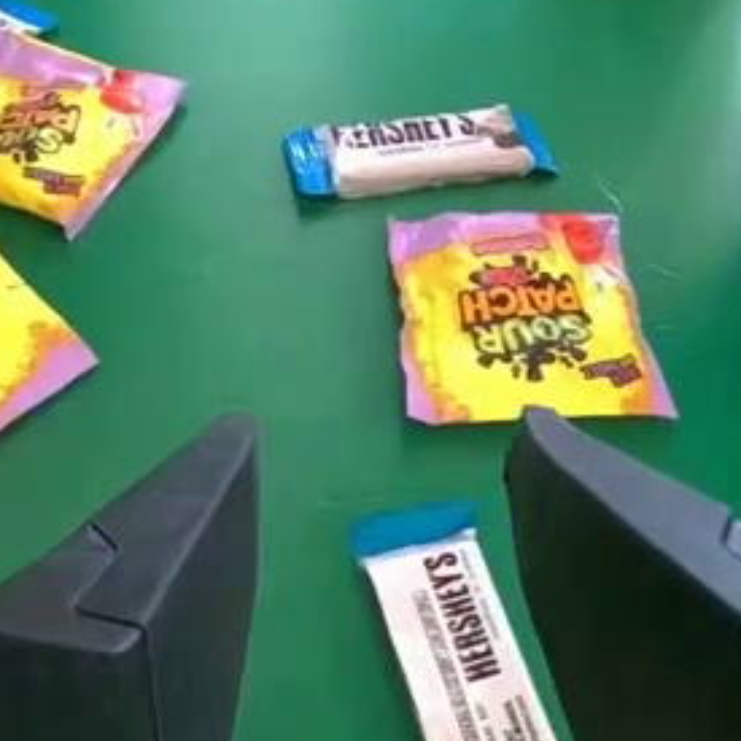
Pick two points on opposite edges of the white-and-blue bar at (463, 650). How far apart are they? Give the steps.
True span ≈ 2.8 cm
Edges: (403, 672), (512, 634)
Span in the image = √((512 − 403)² + (672 − 634)²) = 115 px
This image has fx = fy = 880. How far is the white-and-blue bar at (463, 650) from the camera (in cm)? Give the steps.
Depth = focal length × true span / span in the image = 880 × 2.8 / 115 = 21.4 cm
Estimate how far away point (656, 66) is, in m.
0.351
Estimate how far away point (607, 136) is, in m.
0.324
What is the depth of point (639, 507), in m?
0.076
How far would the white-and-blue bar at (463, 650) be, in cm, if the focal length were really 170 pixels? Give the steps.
Depth = focal length × true span / span in the image = 170 × 2.8 / 115 = 4.1 cm
